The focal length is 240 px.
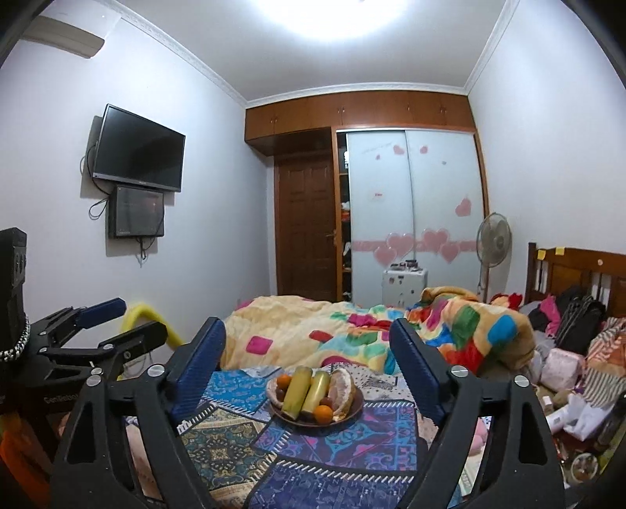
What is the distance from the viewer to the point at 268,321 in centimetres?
98.3

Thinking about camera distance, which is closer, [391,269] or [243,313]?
[243,313]

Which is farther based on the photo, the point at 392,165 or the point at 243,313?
the point at 392,165

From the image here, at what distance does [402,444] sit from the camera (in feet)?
0.96

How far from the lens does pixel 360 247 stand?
7.443 feet

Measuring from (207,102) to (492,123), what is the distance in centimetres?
259.8

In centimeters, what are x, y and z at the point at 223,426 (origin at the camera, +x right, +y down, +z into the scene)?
(-15.8, 31.9, 36.4)

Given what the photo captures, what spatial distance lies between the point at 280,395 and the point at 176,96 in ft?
6.66

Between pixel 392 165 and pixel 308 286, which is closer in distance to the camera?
pixel 392 165

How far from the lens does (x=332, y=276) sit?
9.577 ft

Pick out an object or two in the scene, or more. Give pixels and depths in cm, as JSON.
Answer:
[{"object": "peeled pomelo", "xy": [340, 388], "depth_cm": 41.1}, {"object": "dark round plate", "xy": [352, 409], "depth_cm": 40.4}]

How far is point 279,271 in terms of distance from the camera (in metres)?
3.15

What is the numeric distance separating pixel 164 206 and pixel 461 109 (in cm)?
286.3

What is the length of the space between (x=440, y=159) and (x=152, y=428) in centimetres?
254.6

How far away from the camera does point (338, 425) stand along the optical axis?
374 millimetres

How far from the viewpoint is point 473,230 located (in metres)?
1.90

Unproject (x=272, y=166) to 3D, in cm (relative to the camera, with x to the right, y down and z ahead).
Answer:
(-43.9, -125.8, 307.1)

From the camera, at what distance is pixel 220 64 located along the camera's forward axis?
1565mm
